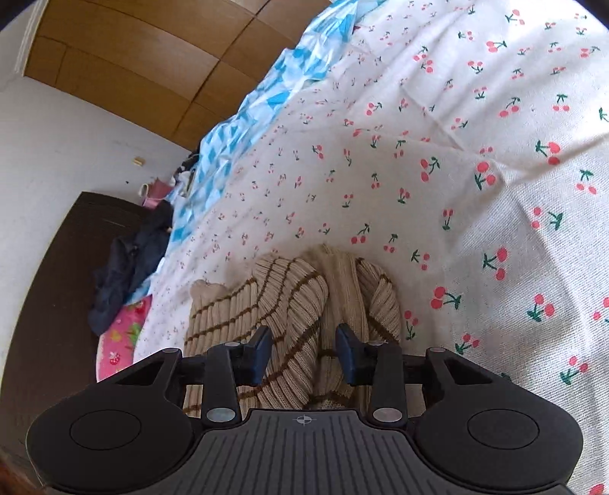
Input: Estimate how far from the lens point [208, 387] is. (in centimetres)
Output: roughly 6.7 cm
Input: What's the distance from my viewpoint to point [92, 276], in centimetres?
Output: roughly 104.7 cm
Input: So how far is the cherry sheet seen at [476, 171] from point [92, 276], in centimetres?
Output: roughly 142.3 cm
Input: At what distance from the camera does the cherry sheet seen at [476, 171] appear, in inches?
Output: roughly 4.5 in
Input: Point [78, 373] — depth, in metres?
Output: roughly 0.798 m
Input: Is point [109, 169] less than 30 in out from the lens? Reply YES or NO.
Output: NO
